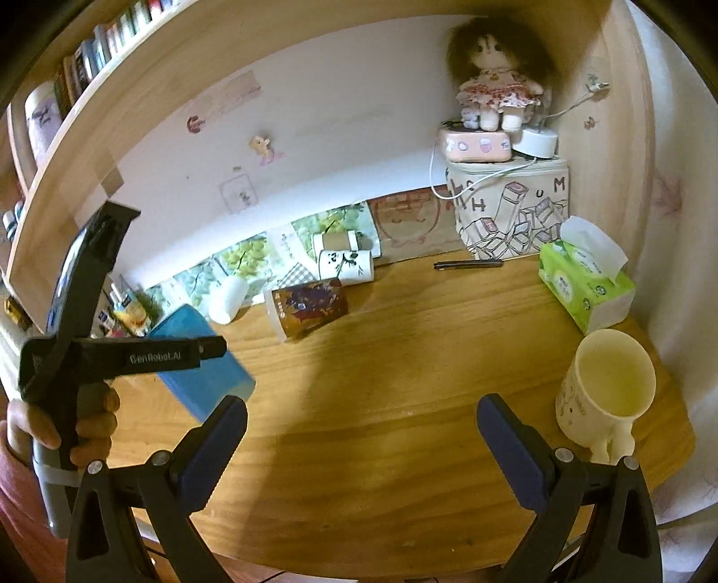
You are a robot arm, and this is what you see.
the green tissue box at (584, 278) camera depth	25.8 centimeters
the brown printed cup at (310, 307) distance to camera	39.2 centimeters
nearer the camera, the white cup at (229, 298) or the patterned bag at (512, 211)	The patterned bag
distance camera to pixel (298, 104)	36.7 centimeters
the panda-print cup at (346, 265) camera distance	44.5 centimeters
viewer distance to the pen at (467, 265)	42.9 centimeters
